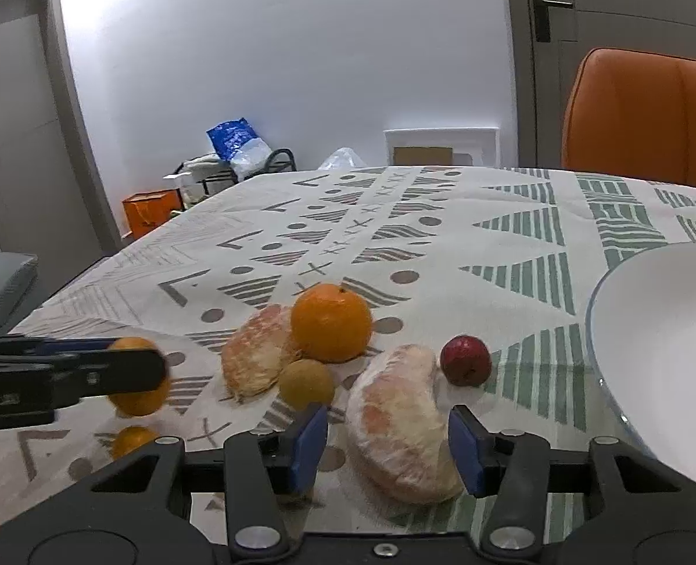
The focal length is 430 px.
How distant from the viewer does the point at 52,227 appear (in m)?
2.19

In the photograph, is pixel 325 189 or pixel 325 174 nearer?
pixel 325 189

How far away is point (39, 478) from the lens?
17.4 centimetres

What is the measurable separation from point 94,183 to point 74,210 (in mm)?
220

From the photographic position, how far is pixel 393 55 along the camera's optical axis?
1.52m

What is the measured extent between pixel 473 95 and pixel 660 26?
78.3cm

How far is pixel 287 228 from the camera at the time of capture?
15.50 inches

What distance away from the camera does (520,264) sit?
27.2 centimetres

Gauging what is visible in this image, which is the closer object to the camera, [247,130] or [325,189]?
[325,189]

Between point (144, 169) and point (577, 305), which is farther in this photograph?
point (144, 169)

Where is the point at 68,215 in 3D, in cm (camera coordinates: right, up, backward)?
(-176.0, 44.0, -229.1)

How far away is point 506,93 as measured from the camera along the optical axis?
1.43 meters

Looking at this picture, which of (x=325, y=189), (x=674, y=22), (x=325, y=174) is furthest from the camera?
(x=674, y=22)

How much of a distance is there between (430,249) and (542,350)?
0.13 meters

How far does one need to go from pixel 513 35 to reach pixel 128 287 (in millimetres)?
1510

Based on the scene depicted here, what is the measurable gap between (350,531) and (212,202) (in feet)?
1.57

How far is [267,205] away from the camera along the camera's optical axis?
47.1 centimetres

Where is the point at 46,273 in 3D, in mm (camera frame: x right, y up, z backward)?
(-1831, 86, -2167)

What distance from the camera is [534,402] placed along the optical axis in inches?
6.81

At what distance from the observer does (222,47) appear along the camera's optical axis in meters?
1.78

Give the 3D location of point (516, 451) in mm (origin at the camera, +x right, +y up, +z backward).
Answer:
(35, -35, -81)

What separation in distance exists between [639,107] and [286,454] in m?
0.72

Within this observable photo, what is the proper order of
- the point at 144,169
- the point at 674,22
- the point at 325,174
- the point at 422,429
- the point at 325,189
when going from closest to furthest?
the point at 422,429 → the point at 325,189 → the point at 325,174 → the point at 674,22 → the point at 144,169
